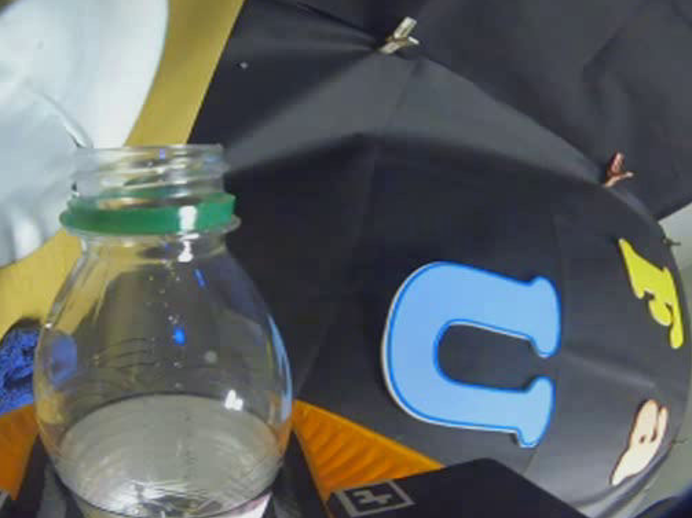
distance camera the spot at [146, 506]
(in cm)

~8.3 centimeters

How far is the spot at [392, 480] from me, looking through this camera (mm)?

~91 millimeters

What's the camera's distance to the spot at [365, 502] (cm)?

~8.3 centimeters

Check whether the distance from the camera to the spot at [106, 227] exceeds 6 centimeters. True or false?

True

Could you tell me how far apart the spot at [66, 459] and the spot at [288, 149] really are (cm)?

~57.6 centimeters

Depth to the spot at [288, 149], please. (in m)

~0.609 meters

